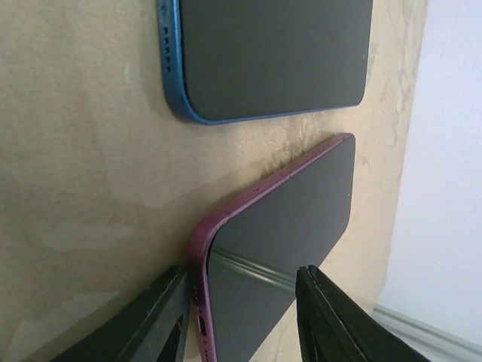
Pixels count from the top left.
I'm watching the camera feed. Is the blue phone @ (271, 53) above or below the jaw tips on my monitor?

Above.

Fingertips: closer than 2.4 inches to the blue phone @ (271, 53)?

No.

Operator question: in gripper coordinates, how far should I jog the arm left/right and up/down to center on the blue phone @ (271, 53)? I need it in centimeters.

Right by 0.9 centimeters, then up by 6.6 centimeters.

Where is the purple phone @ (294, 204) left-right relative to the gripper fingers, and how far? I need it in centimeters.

Right by 2.3 centimeters.

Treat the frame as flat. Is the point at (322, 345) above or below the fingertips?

Below.

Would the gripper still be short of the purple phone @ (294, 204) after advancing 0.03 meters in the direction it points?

Yes.

